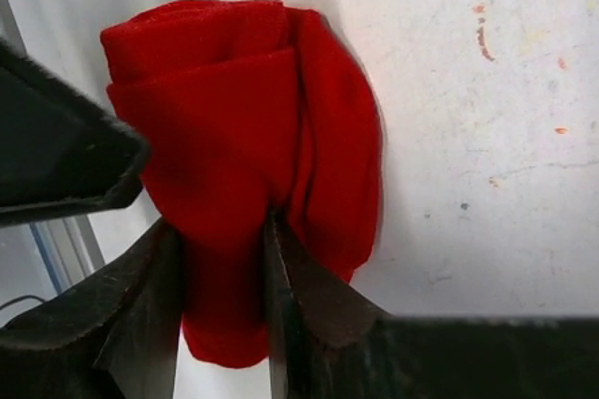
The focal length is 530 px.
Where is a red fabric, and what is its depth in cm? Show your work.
Pixel: (249, 100)
Endpoints: (154, 202), (378, 131)
Span in pixels = √((378 - 154)² + (202 - 131)²) = 235 px
Physical span ≈ 5.5 cm
Depth = focal length · physical span / span in pixels = 530 · 5.5 / 235 = 12.4 cm
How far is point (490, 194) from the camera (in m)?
0.112
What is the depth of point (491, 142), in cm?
10.7
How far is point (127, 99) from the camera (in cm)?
11.7
